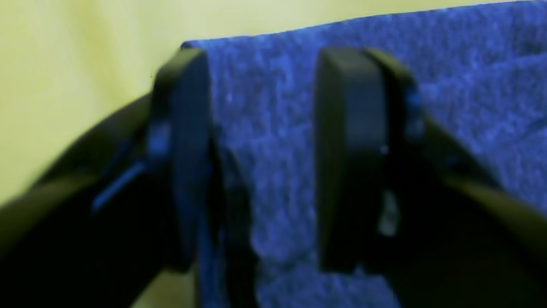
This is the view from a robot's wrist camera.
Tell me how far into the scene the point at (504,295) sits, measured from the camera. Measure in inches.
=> 2.7 inches
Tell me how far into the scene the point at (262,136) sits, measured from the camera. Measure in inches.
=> 6.5 inches
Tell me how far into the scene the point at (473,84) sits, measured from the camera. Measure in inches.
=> 7.8 inches
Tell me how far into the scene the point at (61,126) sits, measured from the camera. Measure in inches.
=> 5.9 inches
